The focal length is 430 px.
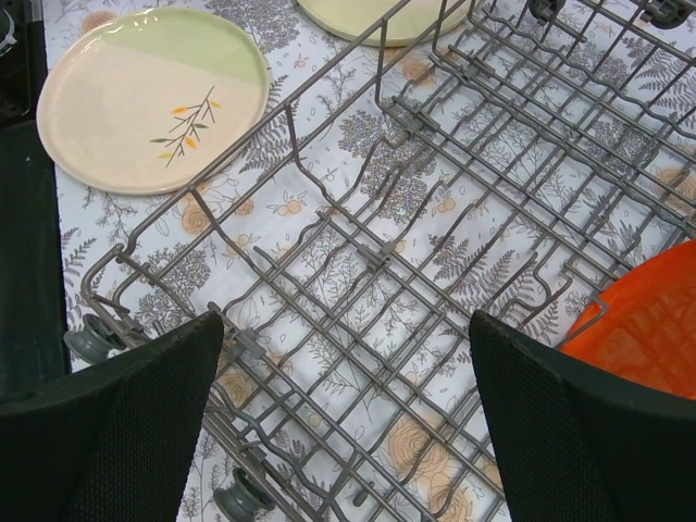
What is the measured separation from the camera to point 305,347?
323 millimetres

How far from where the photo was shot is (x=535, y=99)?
1.299 ft

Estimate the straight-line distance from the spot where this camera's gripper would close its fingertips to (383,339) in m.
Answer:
0.181

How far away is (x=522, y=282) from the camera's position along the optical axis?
33.9cm

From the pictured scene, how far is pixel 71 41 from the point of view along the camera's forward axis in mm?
428

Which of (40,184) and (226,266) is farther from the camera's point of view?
(40,184)

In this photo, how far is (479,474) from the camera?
28.8cm

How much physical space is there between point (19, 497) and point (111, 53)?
0.464 m

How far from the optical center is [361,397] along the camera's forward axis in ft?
1.008

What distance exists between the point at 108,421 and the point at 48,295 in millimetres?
328

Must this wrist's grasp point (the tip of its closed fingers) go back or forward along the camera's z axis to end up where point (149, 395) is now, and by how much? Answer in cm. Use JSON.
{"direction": "back", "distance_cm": 5.5}

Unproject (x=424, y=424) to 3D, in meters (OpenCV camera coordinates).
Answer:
(0.053, 0.111, 0.297)

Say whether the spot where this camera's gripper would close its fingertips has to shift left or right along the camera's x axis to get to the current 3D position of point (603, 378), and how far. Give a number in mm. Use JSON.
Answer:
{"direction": "right", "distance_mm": 54}

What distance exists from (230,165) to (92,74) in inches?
6.68

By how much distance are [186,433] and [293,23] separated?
1.424 feet

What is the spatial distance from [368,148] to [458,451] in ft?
0.844

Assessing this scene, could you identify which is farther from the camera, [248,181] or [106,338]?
[248,181]

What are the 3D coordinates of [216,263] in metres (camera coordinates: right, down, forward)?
(-0.107, -0.002, 0.348)

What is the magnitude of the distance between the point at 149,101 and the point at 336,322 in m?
0.272

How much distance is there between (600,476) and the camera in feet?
0.229

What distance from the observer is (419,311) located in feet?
1.087

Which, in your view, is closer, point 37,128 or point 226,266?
point 226,266

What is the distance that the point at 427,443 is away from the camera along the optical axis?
299mm

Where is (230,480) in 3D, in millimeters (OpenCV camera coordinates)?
(-82, 149, 295)

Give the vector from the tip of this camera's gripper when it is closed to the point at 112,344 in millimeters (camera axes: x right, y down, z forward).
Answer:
(-131, 25, 89)

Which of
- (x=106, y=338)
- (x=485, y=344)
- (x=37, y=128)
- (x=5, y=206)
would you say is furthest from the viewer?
(x=37, y=128)

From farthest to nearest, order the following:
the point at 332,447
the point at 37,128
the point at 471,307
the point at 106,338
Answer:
the point at 37,128
the point at 471,307
the point at 332,447
the point at 106,338
